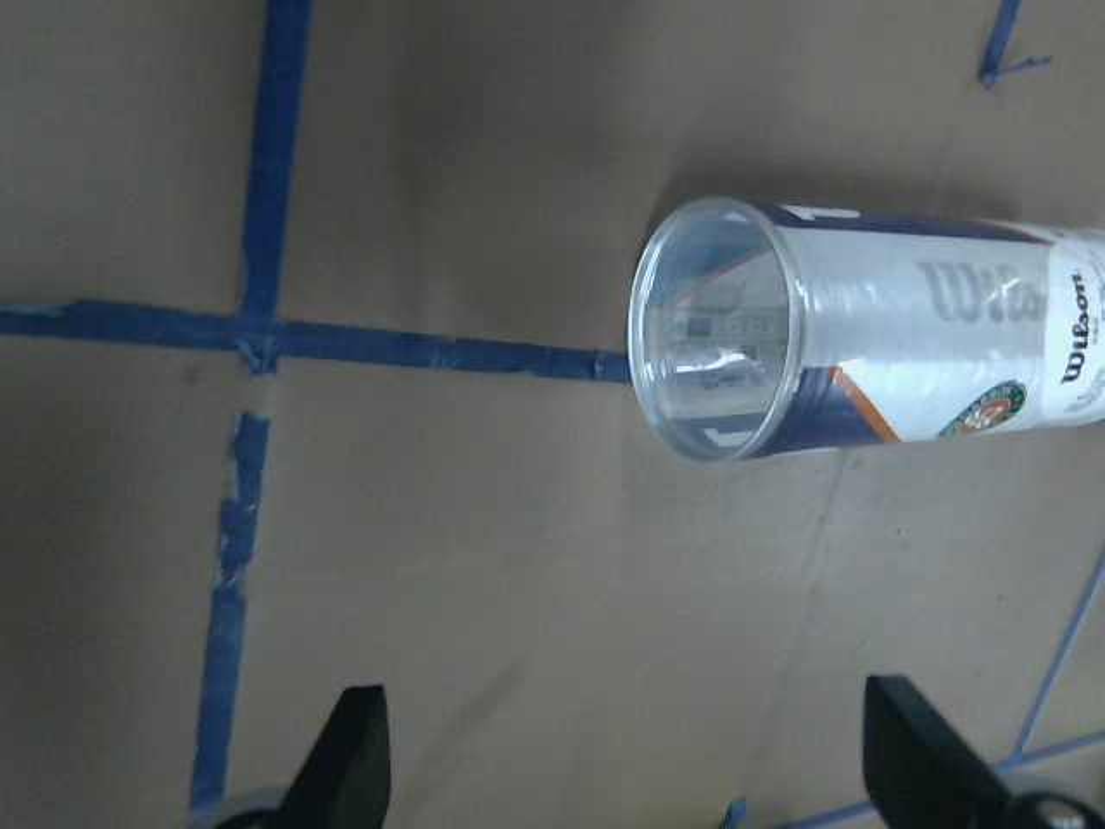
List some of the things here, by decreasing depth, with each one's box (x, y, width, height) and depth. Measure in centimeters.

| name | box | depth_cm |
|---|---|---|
| blue tape | [996, 731, 109, 39] | 54.3 |
| blue tape | [977, 0, 74, 90] | 29.5 |
| clear plastic tennis ball can | [628, 199, 477, 262] | 22.7 |
| blue tape | [190, 413, 79, 402] | 22.5 |
| blue tape | [0, 301, 630, 82] | 21.2 |
| blue tape | [240, 0, 71, 320] | 19.4 |

